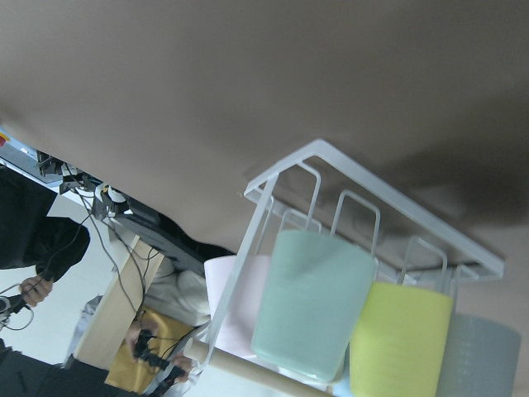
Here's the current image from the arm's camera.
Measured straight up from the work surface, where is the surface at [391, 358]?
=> It's 5.1 inches up.
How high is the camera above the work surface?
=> The camera is at 7.0 inches.
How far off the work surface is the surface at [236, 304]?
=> It's 5.0 inches up.
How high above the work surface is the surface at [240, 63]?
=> Its height is 0.0 inches.
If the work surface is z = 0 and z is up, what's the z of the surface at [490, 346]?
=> It's 3.7 inches up.
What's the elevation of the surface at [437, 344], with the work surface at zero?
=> Its height is 4.3 inches.
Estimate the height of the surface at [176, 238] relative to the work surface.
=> Its height is 0.7 inches.
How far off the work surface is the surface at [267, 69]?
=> Its height is 0.0 inches.
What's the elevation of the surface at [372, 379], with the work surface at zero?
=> It's 5.8 inches up.
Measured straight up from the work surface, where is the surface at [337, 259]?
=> It's 3.6 inches up.
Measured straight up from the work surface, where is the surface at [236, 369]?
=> Its height is 6.8 inches.
